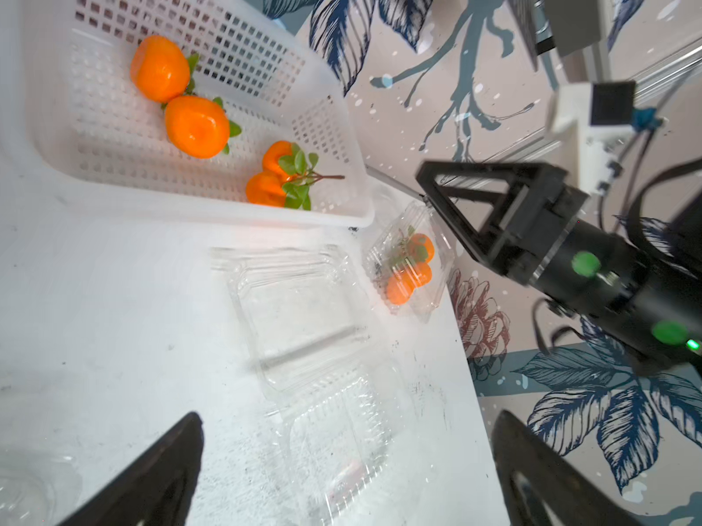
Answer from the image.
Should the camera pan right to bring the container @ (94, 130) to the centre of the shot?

No

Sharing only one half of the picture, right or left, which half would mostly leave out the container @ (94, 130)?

Right

